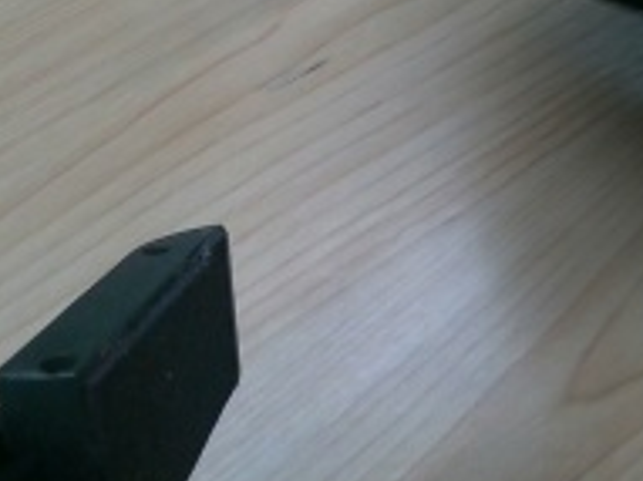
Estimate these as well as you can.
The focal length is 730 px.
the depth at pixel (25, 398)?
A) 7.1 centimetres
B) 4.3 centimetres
A) 7.1 centimetres
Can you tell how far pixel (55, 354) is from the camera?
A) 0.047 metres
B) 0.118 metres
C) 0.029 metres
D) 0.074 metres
D) 0.074 metres
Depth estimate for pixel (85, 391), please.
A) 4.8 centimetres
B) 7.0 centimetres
B) 7.0 centimetres
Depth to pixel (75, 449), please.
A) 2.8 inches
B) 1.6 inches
A) 2.8 inches
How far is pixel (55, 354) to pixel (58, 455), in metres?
0.009 metres
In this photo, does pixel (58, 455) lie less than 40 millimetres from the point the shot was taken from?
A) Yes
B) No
B) No
